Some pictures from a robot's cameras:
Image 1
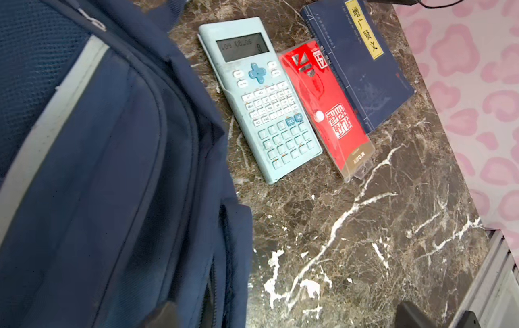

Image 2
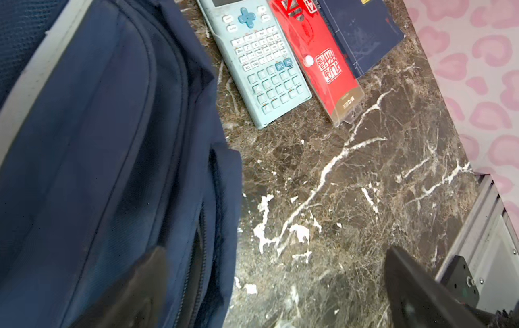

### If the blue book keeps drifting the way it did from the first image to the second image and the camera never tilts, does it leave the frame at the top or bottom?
top

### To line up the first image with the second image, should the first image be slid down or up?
up

